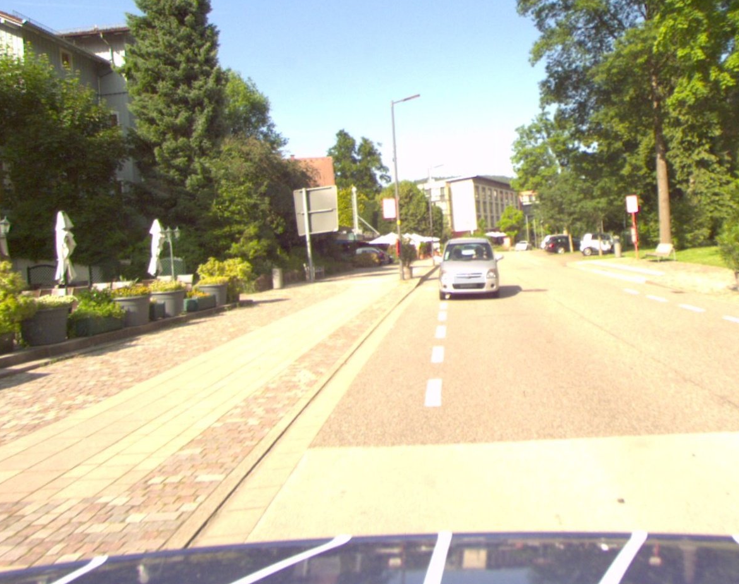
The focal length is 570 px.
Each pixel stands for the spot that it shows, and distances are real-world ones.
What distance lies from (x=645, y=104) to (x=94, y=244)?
25.6 meters

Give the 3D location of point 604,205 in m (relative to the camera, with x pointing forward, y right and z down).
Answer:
(32.60, 14.31, -5.18)

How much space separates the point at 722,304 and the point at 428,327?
670 centimetres

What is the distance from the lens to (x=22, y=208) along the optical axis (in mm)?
22657

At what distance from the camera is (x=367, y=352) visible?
355 inches

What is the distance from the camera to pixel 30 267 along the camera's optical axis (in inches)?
920

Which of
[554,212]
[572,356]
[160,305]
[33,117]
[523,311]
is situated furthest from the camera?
[554,212]

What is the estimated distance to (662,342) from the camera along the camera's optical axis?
837cm

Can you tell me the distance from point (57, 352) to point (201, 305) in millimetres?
4974

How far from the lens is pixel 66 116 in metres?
21.9

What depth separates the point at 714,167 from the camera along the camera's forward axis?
4726 centimetres

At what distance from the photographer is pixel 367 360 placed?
8.55 meters

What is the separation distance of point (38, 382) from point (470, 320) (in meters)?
7.33

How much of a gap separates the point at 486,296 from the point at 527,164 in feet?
191

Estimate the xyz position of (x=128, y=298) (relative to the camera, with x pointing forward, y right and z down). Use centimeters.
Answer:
(1234, -467, 5)

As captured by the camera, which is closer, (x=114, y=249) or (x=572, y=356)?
(x=572, y=356)

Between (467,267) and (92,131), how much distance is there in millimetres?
15947

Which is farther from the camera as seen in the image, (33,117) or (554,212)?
(554,212)

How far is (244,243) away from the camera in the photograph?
21.8m

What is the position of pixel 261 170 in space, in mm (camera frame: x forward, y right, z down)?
(31802, -5525, -6667)

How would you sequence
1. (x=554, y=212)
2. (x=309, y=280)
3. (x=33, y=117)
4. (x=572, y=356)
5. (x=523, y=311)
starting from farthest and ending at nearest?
(x=554, y=212), (x=309, y=280), (x=33, y=117), (x=523, y=311), (x=572, y=356)

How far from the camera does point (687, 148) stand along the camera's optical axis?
47701 millimetres

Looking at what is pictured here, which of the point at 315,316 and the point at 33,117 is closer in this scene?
the point at 315,316
